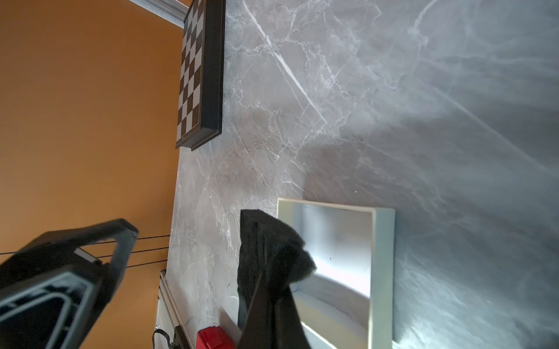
Prompt: Would you say the point at x=167, y=150 sits under 30 centimeters away from the camera? Answer yes or no.
Response: No

Prompt: Work out how far the point at x=179, y=30 is from the camera's viewpoint. Report lengths in centimetres.
Response: 59.2 centimeters

Prompt: From where this photo was taken, how far away is the point at x=258, y=144 (centimetres)?
Response: 26.3 centimeters

Prompt: Would the point at x=479, y=281 be farther from the viewpoint than the point at x=411, y=245? Answer yes or no.
Response: No

Prompt: Distance of the point at x=217, y=206 relative to the point at x=411, y=245 (centimetres)?
Response: 28.8 centimeters

